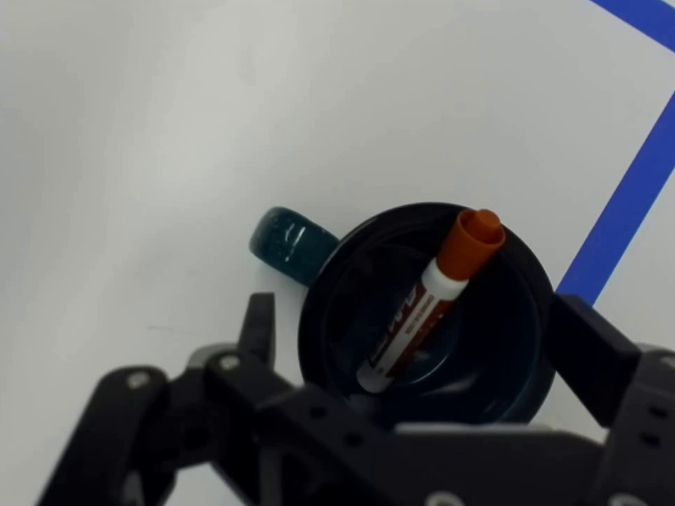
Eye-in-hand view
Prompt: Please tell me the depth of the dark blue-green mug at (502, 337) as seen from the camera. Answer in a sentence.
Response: In this image, the depth of the dark blue-green mug at (502, 337) is roughly 225 mm.

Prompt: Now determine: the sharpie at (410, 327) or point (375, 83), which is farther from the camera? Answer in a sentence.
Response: When the sharpie at (410, 327) and point (375, 83) are compared by camera distance, the farther is point (375, 83).

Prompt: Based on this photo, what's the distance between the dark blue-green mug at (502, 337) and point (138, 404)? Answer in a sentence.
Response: The real-world distance between the dark blue-green mug at (502, 337) and point (138, 404) is approximately 168 mm.

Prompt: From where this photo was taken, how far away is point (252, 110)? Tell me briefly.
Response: The distance from the camera to point (252, 110) is 282 mm.

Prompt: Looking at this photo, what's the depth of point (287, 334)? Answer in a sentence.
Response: Relative to the camera, point (287, 334) sits at a depth of 284 mm.

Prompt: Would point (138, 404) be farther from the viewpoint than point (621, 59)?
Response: No

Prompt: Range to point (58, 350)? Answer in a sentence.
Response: The estimated depth of point (58, 350) from the camera is 267 mm.

